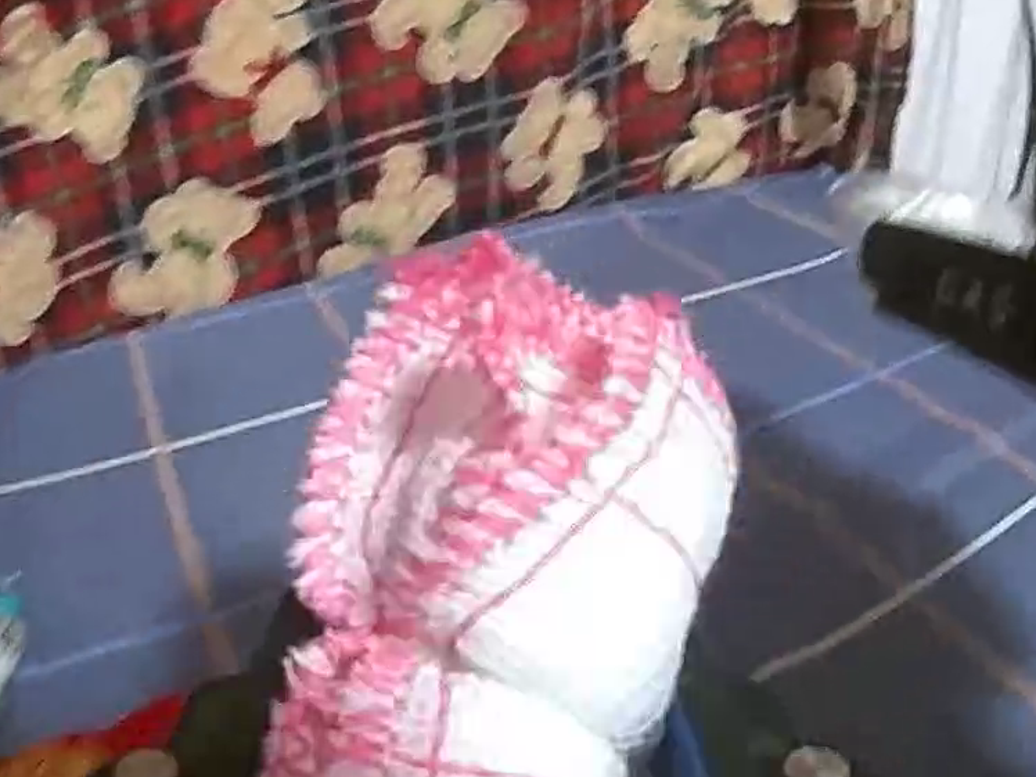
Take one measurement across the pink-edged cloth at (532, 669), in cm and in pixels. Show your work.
True size ≈ 4.3 cm
Endpoints: (310, 608), (666, 707)
Size in pixels = √((666 - 310)² + (707 - 608)²) = 370 px
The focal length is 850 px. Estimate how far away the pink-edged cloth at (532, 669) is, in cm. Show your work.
Depth = focal length · true size / size in pixels = 850 · 4.3 / 370 = 9.9 cm
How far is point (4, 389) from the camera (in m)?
0.337
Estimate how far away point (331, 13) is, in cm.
36.1
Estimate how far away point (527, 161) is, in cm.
44.5
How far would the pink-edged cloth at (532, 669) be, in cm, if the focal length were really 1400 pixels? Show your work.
Depth = focal length · true size / size in pixels = 1400 · 4.3 / 370 = 16.3 cm
